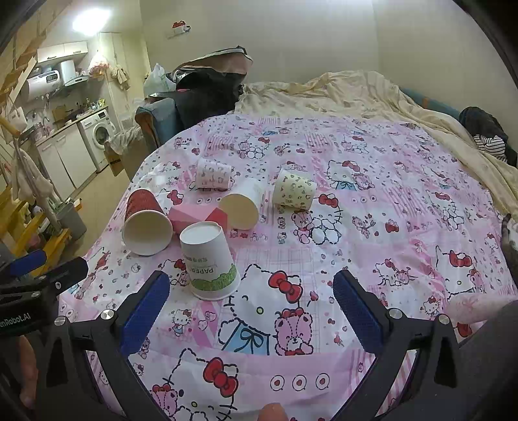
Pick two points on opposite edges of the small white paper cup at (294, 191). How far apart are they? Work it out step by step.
Actual size: about 5.9 cm
Edges: (289, 205), (300, 175)
Apparent size = sqrt((300 - 289)^2 + (205 - 175)^2) = 32 px
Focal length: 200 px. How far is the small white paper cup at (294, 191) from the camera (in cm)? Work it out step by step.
Depth = focal length * actual size / apparent size = 200 * 5.9 / 32 = 36.9 cm
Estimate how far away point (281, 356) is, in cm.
17.5
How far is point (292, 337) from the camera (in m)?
0.192
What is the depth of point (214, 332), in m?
0.204
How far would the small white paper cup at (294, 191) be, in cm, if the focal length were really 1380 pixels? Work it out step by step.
Depth = focal length * actual size / apparent size = 1380 * 5.9 / 32 = 254.4 cm
